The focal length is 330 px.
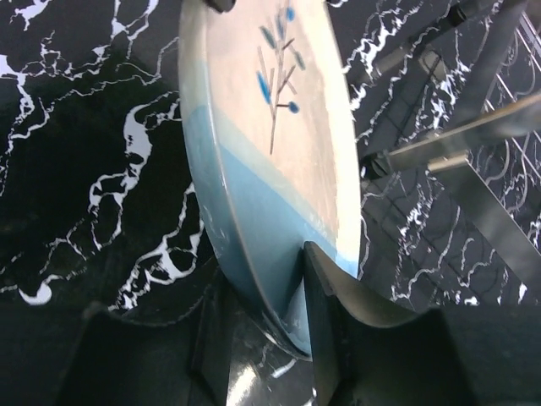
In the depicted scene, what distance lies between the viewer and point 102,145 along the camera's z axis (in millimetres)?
189

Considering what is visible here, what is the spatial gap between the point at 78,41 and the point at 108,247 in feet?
0.396

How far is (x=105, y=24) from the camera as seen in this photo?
19.8cm

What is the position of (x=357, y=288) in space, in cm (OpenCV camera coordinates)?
(2.3, 2.3, 9.2)

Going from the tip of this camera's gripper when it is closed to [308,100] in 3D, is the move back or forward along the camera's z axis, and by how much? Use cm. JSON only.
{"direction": "forward", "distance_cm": 2.2}

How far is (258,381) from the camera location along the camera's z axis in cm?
21.4

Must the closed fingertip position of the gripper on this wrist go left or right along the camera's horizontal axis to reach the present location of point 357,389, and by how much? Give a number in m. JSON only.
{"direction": "right", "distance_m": 0.017}

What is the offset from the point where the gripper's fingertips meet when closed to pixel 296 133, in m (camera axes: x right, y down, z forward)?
(0.012, -0.053, 0.002)

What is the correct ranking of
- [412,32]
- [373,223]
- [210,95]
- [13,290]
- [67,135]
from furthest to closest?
[412,32] > [373,223] > [67,135] > [13,290] > [210,95]

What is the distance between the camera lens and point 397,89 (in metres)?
0.323

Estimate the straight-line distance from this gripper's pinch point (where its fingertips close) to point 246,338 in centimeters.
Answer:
9.4

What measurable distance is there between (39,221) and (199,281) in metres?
0.123

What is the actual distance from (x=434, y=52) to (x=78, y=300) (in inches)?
15.90

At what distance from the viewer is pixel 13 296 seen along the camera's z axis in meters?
0.160

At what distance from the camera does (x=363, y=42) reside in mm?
308

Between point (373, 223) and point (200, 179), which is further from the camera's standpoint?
point (373, 223)

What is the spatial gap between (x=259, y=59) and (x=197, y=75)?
43 mm

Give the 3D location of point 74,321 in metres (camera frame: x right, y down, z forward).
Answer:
(-0.020, 0.011, 0.033)

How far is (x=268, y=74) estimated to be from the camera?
0.133m

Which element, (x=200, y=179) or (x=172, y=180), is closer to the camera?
(x=200, y=179)

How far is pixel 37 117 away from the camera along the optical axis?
0.575 ft

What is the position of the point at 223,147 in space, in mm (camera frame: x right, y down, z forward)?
(-15, -17, 97)

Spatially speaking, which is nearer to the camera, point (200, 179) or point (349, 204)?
point (200, 179)

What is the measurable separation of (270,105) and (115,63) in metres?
0.124

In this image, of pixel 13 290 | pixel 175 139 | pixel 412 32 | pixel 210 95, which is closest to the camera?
pixel 210 95

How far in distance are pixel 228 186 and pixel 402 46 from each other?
323mm

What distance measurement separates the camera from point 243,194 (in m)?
0.103
